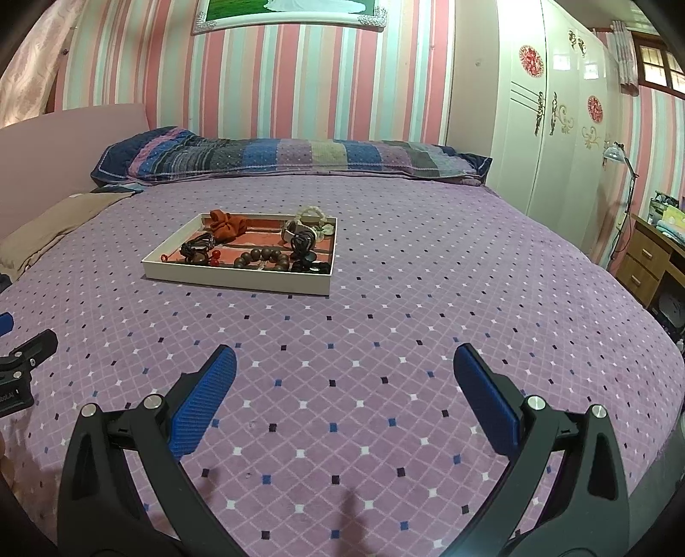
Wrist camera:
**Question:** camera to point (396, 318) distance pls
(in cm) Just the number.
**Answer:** 34.0

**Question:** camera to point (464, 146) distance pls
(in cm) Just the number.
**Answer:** 145.8

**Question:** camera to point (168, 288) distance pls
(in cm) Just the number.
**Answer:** 36.0

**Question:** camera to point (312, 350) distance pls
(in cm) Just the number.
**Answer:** 28.4

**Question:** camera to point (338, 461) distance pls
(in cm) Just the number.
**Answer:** 17.6

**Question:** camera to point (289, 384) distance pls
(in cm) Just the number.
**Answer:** 24.0

